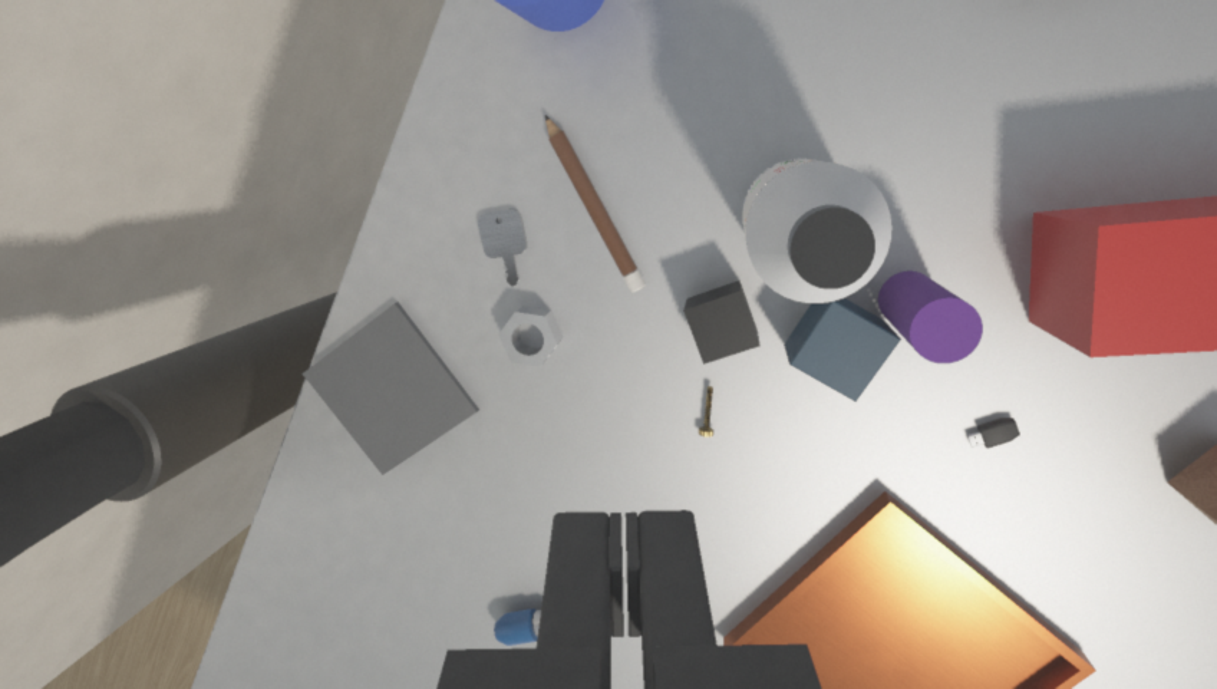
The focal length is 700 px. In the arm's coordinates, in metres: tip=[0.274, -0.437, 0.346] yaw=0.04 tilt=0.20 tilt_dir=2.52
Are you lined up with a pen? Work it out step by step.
Pen: at (594, 205)
Spot straight below the gripper: (695, 277)
Gap right in the picture ~ -0.057 m
Gap up in the picture ~ 0.043 m
Picture right, in the arm's axes = (cos(yaw), sin(yaw)) = (cos(0.04), sin(0.04)) = (0.999, 0.040)
Picture up, in the arm's axes = (-sin(yaw), cos(yaw)) = (-0.040, 0.999)
Move = gap right * picture right + gap up * picture up = -0.057 * (0.999, 0.040) + 0.043 * (-0.040, 0.999) = (-0.059, 0.041) m
Goal = tip + move = (0.274, -0.437) + (-0.059, 0.041) = (0.215, -0.396) m
Length of the move = sqrt((-0.059)**2 + 0.041**2) = 0.072 m
Lined up (within 0.02 m)? 0.072 >= 0.02, so no
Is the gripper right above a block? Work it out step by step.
Block: at (721, 322)
Spot straight below the gripper: (695, 277)
Gap right in the picture ~ 0.015 m
Gap up in the picture ~ -0.019 m
Picture right, in the arm's axes = (cos(yaw), sin(yaw)) = (cos(0.04), sin(0.04)) = (0.999, 0.040)
Picture up, in the arm's axes = (-sin(yaw), cos(yaw)) = (-0.040, 0.999)
Move = gap right * picture right + gap up * picture up = 0.015 * (0.999, 0.040) + (-0.019) * (-0.040, 0.999) = (0.016, -0.018) m
Goal = tip + move = (0.274, -0.437) + (0.016, -0.018) = (0.290, -0.455) m
Length of the move = sqrt(0.016**2 + (-0.018)**2) = 0.024 m
Lined up (within 0.02 m)? 0.024 >= 0.02, so no
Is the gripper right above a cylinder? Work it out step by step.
Cylinder: at (930, 317)
Spot straight below the gripper: (695, 277)
Gap right in the picture ~ 0.112 m
Gap up in the picture ~ -0.005 m
Picture right, in the arm's axes = (cos(yaw), sin(yaw)) = (cos(0.04), sin(0.04)) = (0.999, 0.040)
Picture up, in the arm's axes = (-sin(yaw), cos(yaw)) = (-0.040, 0.999)
Move = gap right * picture right + gap up * picture up = 0.112 * (0.999, 0.040) + (-0.005) * (-0.040, 0.999) = (0.112, -0.001) m
Goal = tip + move = (0.274, -0.437) + (0.112, -0.001) = (0.386, -0.438) m
Length of the move = sqrt(0.112**2 + (-0.001)**2) = 0.112 m
Lined up (within 0.02 m)? 0.112 >= 0.02, so no
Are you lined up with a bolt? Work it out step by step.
Bolt: at (706, 424)
Spot straight below the gripper: (695, 277)
Gap right in the picture ~ 0.007 m
Gap up in the picture ~ -0.090 m
Picture right, in the arm's axes = (cos(yaw), sin(yaw)) = (cos(0.04), sin(0.04)) = (0.999, 0.040)
Picture up, in the arm's axes = (-sin(yaw), cos(yaw)) = (-0.040, 0.999)
Move = gap right * picture right + gap up * picture up = 0.007 * (0.999, 0.040) + (-0.090) * (-0.040, 0.999) = (0.011, -0.090) m
Goal = tip + move = (0.274, -0.437) + (0.011, -0.090) = (0.285, -0.527) m
Length of the move = sqrt(0.011**2 + (-0.090)**2) = 0.091 m
Lined up (within 0.02 m)? 0.091 >= 0.02, so no
